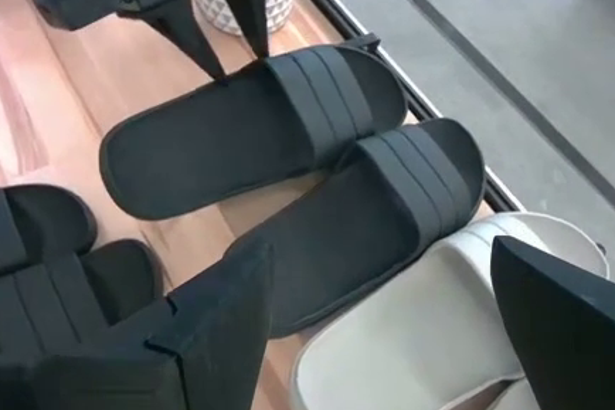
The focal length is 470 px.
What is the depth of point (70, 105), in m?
0.544
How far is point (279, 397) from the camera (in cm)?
42.9
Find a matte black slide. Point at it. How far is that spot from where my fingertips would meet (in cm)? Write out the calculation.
Where the fingertips would meet: pixel (392, 259), depth ≈ 10.9 cm
Matte black slide: pixel (397, 199), depth ≈ 34.5 cm
Forward = object depth - fingertip depth = 34.5 - 10.9 = 23.6 cm
Right of the fingertips ≈ 2.7 cm
Down from the fingertips ≈ -0.4 cm
Straight-line distance = √(forward² + right² + down²) = √(23.6² + 2.7² + (-0.4)²) = 23.8 cm
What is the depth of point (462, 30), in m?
2.084
